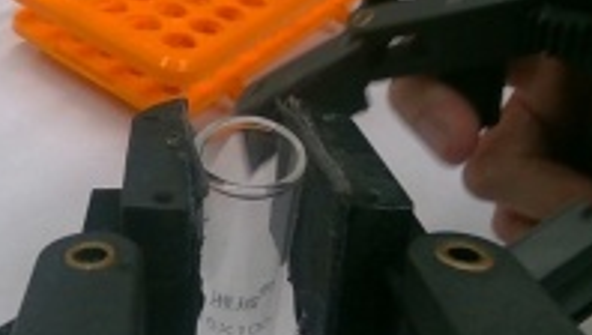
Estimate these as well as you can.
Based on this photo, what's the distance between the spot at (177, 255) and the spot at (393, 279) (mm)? 25 mm.
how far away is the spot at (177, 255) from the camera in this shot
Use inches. 3.1 in.
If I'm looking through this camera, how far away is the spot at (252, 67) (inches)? 14.2 in.
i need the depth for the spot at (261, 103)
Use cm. 16.7 cm.
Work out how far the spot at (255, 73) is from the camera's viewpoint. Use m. 0.365 m.
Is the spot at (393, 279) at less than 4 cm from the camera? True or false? False.
